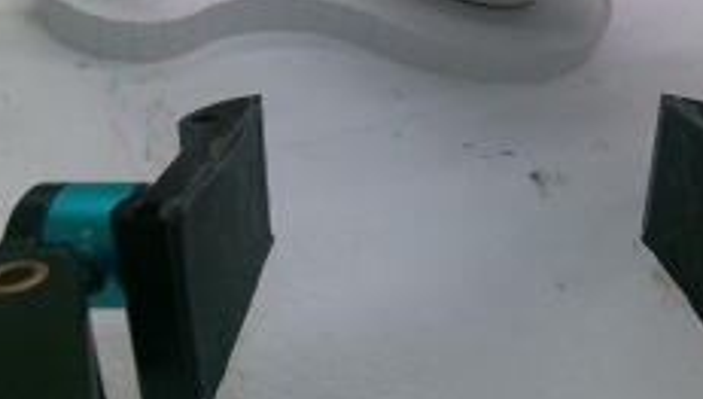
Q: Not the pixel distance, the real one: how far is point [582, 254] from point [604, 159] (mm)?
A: around 52 mm
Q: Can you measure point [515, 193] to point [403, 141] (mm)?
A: around 41 mm
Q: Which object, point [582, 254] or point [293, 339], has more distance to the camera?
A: point [582, 254]
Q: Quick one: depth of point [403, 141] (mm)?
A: around 223 mm
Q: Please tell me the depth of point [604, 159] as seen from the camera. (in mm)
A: around 242 mm
